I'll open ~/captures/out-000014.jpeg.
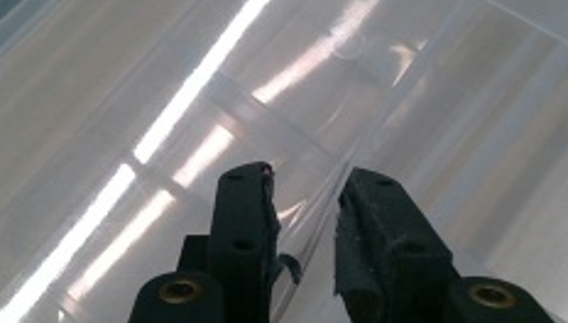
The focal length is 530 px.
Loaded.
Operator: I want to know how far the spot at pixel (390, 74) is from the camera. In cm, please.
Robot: 30.5cm.
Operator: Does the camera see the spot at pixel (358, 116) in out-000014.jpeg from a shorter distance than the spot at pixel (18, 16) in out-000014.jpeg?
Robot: Yes.
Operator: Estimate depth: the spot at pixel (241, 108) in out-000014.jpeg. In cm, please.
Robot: 30.5cm.
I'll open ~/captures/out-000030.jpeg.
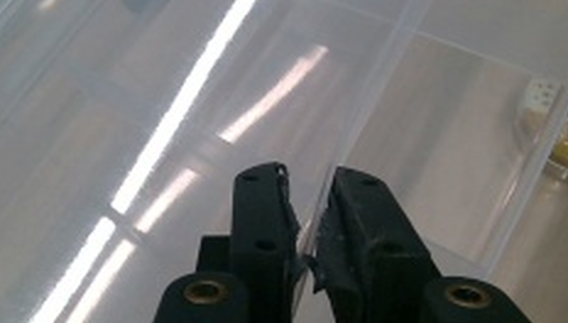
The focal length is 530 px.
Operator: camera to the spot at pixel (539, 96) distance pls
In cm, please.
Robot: 33.0cm.
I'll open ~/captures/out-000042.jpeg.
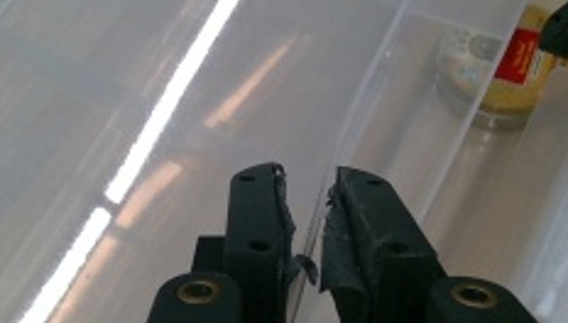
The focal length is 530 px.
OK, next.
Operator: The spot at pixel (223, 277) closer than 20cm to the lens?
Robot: Yes.
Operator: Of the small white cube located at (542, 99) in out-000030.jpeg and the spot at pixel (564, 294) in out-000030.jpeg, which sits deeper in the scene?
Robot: The small white cube located at (542, 99) in out-000030.jpeg.
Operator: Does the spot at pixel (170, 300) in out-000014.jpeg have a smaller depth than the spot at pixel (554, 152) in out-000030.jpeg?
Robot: Yes.
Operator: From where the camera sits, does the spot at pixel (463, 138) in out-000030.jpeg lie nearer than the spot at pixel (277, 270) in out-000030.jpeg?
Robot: No.
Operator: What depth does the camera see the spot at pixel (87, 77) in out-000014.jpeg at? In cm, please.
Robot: 32.4cm.
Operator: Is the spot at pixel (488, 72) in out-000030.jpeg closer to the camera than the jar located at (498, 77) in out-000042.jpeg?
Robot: No.
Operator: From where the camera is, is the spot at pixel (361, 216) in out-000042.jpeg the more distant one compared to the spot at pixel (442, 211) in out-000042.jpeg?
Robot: No.
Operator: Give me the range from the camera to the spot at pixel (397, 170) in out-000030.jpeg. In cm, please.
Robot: 31.9cm.
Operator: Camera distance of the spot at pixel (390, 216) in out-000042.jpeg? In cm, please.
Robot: 9.0cm.
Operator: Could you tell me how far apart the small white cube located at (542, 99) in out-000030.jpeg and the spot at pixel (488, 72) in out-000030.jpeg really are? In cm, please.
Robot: 3.6cm.
